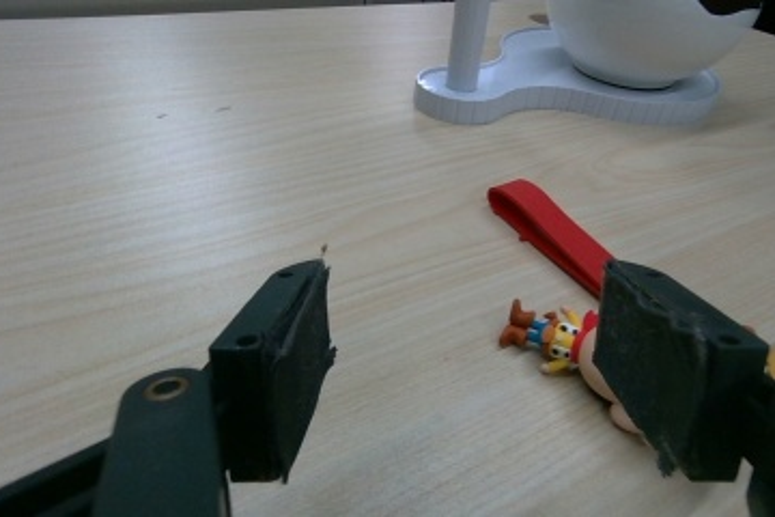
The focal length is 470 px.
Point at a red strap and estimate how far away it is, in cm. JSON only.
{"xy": [522, 205], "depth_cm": 19.7}
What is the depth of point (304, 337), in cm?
8.1
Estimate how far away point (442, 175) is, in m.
0.235
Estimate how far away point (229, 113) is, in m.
0.265
